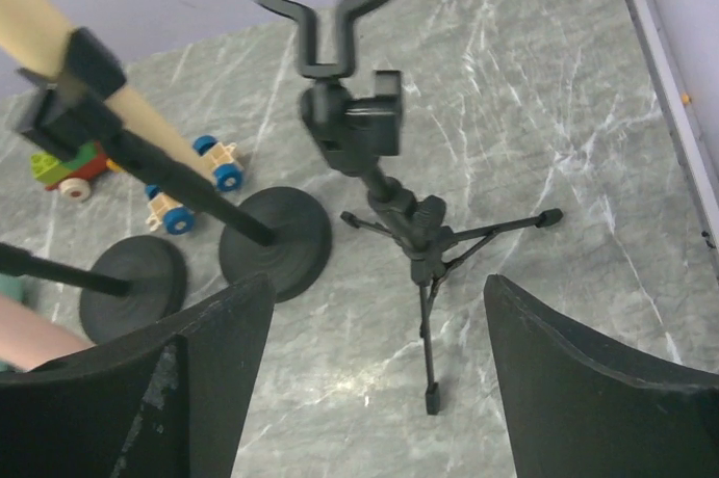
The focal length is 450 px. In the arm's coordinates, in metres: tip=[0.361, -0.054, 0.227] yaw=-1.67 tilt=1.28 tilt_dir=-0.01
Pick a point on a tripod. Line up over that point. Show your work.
Tripod: at (353, 125)
Where the gripper would land: (466, 356)
Error right in the image ≈ -0.004 m
Error up in the image ≈ 0.052 m
Image right, in the arm's axes = (cos(yaw), sin(yaw)) = (cos(-1.67), sin(-1.67)) = (-0.099, -0.995)
Image up, in the arm's axes = (-sin(yaw), cos(yaw)) = (0.995, -0.099)
Move = error right * image right + error up * image up = -0.004 * (-0.099, -0.995) + 0.052 * (0.995, -0.099) = (0.052, -0.001) m
Target = tip + move = (0.361, -0.054) + (0.052, -0.001) = (0.413, -0.055) m
Distance to move = sqrt(0.052^2 + (-0.001)^2) = 0.052 m
Already lined up (within 0.02 m)? 0.052 >= 0.02, so no
